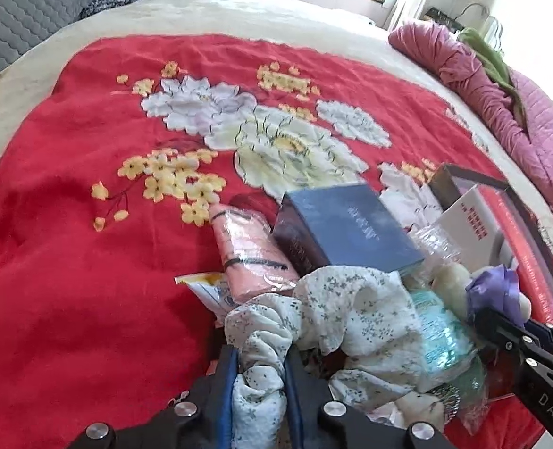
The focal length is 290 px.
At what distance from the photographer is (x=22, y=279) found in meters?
0.14

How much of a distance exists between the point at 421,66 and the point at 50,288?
1.29 meters

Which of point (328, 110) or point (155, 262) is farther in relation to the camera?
point (328, 110)

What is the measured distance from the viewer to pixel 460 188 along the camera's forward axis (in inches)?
14.13

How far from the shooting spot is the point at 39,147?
210 millimetres

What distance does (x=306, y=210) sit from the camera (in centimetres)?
17.8

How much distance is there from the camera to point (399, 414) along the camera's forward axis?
0.14 metres

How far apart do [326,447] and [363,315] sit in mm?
68

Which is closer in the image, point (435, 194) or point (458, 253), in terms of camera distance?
point (458, 253)

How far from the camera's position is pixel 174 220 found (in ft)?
0.69

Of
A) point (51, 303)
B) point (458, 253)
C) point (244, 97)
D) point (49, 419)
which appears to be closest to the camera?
point (49, 419)

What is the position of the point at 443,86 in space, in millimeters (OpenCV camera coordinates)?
(609, -539, 856)

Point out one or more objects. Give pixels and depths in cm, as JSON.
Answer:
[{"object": "white flowered cloth", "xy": [340, 322], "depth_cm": 11.8}]

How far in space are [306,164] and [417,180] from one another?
156 mm

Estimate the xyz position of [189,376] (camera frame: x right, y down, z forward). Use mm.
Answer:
(-51, 87, 146)

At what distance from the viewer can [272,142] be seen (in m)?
0.30

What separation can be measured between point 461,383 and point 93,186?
327 mm

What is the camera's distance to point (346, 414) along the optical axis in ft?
0.22
